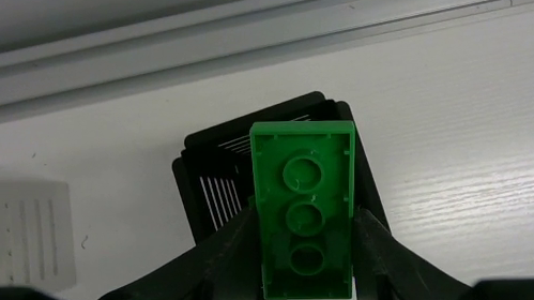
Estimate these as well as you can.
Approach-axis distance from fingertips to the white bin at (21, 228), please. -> 5.1 cm.
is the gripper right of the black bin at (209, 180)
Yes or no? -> Yes.
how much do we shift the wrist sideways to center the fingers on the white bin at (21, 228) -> Left 17.6 cm.
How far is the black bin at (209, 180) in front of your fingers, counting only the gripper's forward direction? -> 5.4 cm.
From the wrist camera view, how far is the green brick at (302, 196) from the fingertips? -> 1.5 cm.
